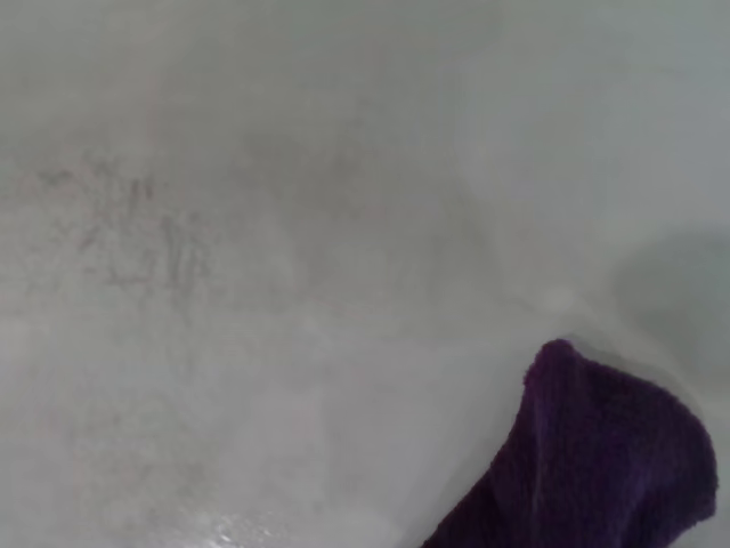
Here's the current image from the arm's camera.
Operator: Where along the depth axis is point (664, 89), counting from the camera?
Robot: 9.6 inches.
Operator: what depth is point (25, 66) at
Robot: 9.8 inches.
Operator: What's the distance between point (664, 89) and point (370, 59)?
Robot: 4.1 inches.
Operator: Depth of point (345, 416) from the viewer?
Robot: 8.9 inches.
Operator: In this picture, how far from the camera is point (370, 59)?
Robot: 9.7 inches.
Operator: please estimate depth for point (147, 518)
Robot: 8.8 inches.
